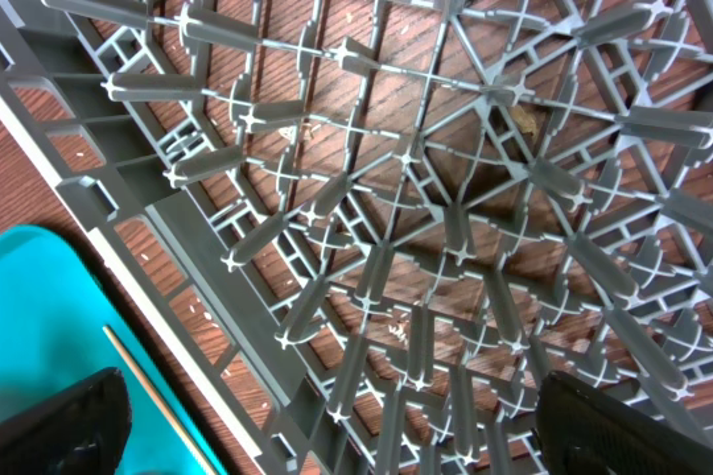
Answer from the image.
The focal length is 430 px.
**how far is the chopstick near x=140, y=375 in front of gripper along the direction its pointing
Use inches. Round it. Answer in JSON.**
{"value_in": 9}

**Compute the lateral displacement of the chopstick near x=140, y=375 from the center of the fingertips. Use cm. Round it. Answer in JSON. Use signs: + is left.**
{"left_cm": 17}

